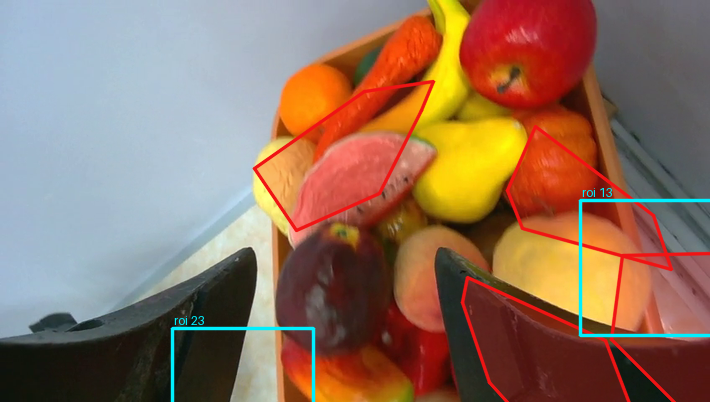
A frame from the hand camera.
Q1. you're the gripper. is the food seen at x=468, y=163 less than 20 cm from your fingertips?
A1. Yep

